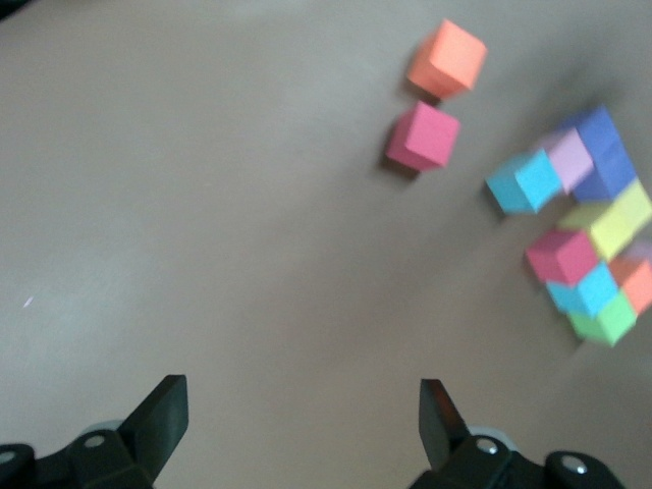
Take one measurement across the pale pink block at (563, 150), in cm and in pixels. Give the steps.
Physical size: about 8.1 cm
Opposite edges: (552, 134), (583, 179)
Size in the image = sqrt((583 - 552)^2 + (179 - 134)^2) = 55 px
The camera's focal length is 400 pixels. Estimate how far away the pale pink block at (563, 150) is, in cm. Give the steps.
Distance = focal length * physical size / size in the image = 400 * 8.1 / 55 = 58.9 cm
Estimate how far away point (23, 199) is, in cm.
42.7
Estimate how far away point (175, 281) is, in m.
0.476
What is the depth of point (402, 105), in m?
0.539
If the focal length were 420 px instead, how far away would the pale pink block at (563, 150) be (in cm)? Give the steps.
Distance = focal length * physical size / size in the image = 420 * 8.1 / 55 = 61.9 cm
